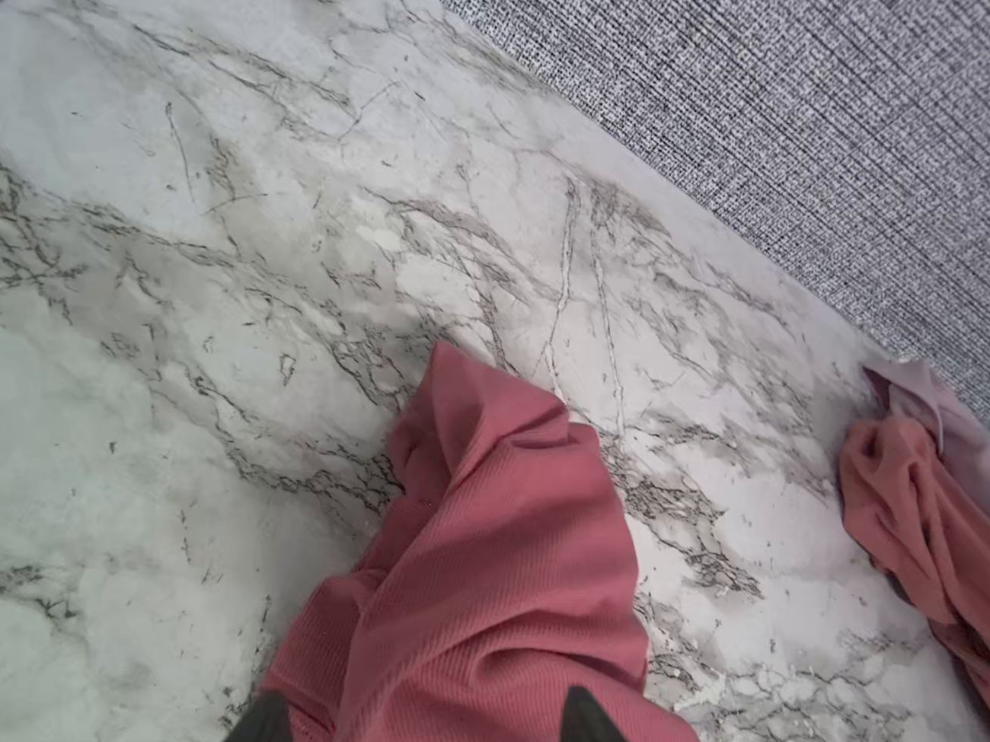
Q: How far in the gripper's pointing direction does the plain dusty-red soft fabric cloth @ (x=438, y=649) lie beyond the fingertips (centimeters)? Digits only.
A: 5.1
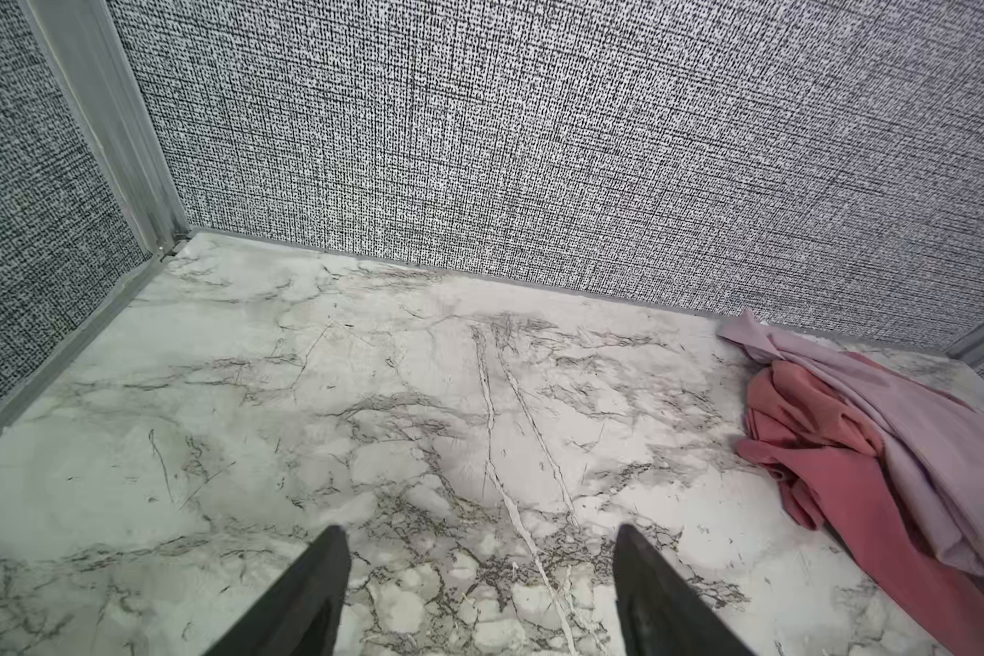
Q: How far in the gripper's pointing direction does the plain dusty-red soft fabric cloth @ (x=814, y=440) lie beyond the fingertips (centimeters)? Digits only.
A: 19.7
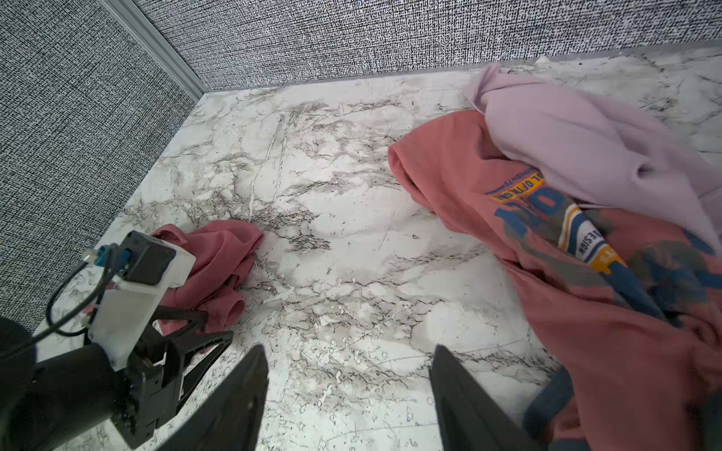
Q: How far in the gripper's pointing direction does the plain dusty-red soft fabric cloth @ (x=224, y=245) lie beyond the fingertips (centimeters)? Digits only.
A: 22.2
